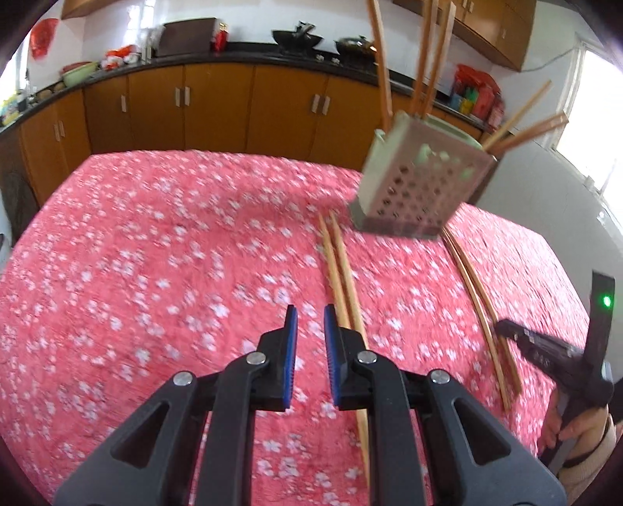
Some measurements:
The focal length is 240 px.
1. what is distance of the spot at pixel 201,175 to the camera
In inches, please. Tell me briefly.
Estimated at 11 in.
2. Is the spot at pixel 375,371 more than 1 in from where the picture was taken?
yep
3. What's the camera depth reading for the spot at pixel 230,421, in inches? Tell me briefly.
Its depth is about 2 in.
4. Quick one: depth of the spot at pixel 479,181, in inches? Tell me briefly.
9 in or so.
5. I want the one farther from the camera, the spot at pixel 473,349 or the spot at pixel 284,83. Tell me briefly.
The spot at pixel 284,83 sits farther back.
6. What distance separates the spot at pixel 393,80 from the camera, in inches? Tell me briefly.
The depth is 58 in.
